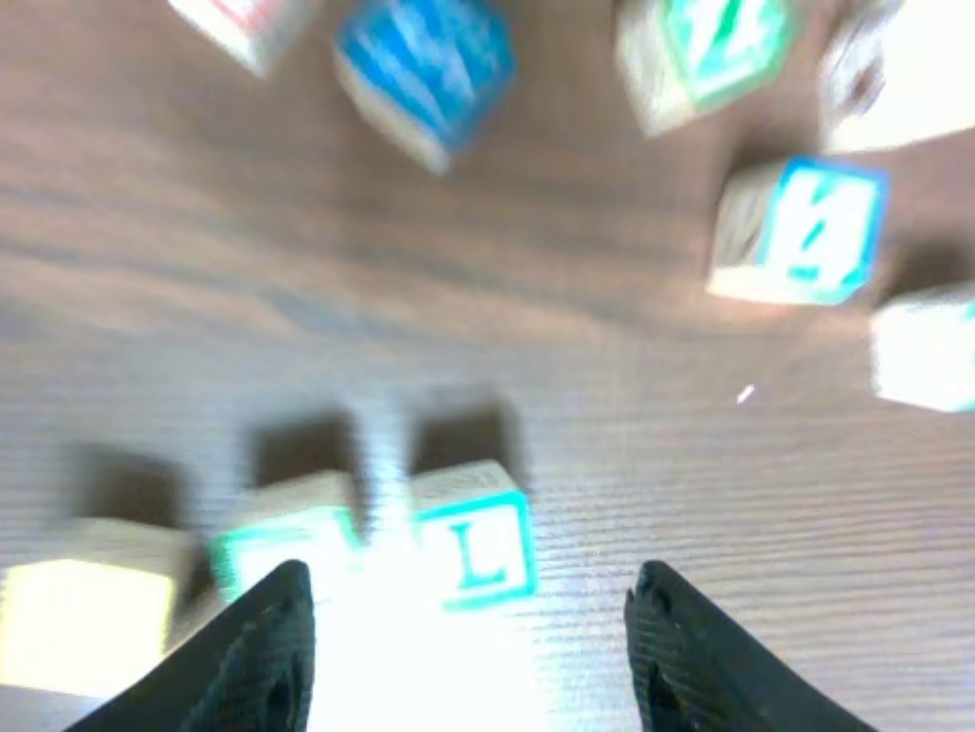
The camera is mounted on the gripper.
Calling sorted(objects, key=lambda o: o.y) on pixel coordinates with y pointing down, which is last, the blue-lettered cube at x=472, y=521 or the wooden block at x=923, y=62?
The blue-lettered cube.
If you crop this photo from the bottom edge upward, is the wooden block at x=923, y=62 the last of the two to be cut away, compared with the blue-lettered cube at x=472, y=521?
Yes.
If the wooden block at x=923, y=62 got shoved away from the blue-lettered cube at x=472, y=521, would it move to the right from the camera's view?
Yes.
In standard image pixel coordinates, would the check x(the wooden block at x=923, y=62) < x(the blue-lettered cube at x=472, y=521) pass?
No.
